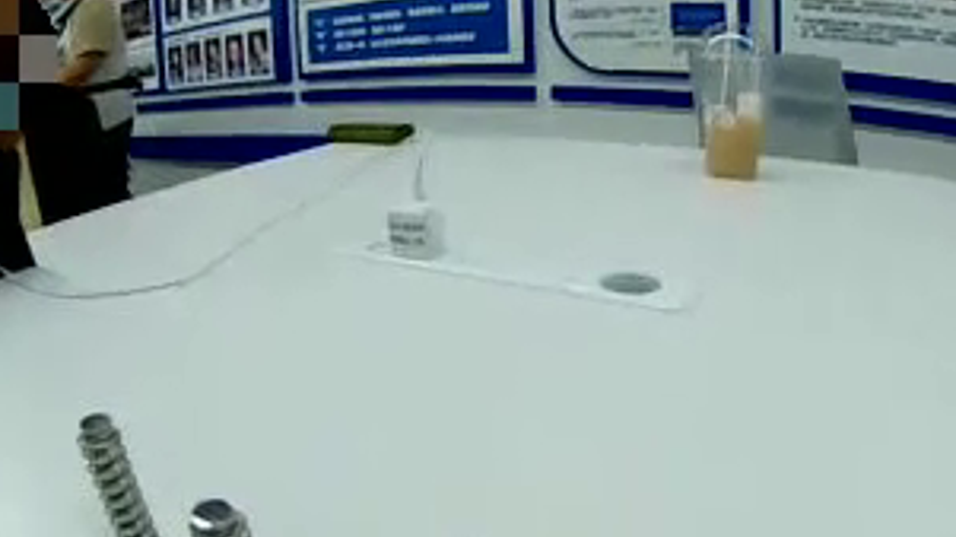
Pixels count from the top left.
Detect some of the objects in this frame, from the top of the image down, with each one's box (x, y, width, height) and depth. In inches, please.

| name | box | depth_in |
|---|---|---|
| gray chair | [765, 54, 93, 111] | 61.1 |
| white power adapter | [387, 200, 58, 61] | 19.6 |

